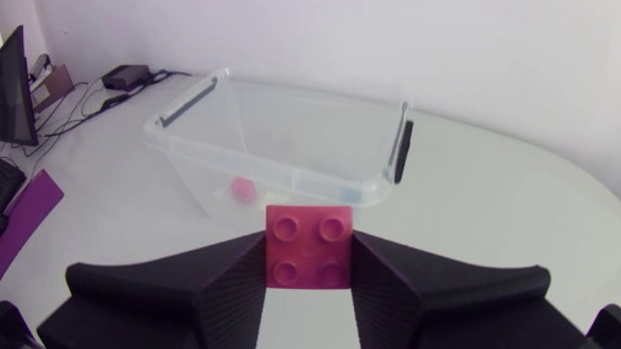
How far away from the viewer does the pink brick located at [312, 247] sit?

0.096 m

Work out how far pixel [267, 299] is from the camera's viewpoint.

0.314 m

please estimate depth for pixel [331, 309]

0.302 m

Camera distance of pixel [283, 255]?

0.096 m

What is the Euclidean distance between pixel [395, 154] and the pink brick located at [312, 247]?

0.166 m

Estimate how far from the lens pixel [395, 154] is.

0.238 m

Please tell me the depth of pixel [496, 212] as seen from the camera.

0.375 m

Taking pixel [522, 170] as the closer one, how much farther is pixel [382, 97]?

0.185 m

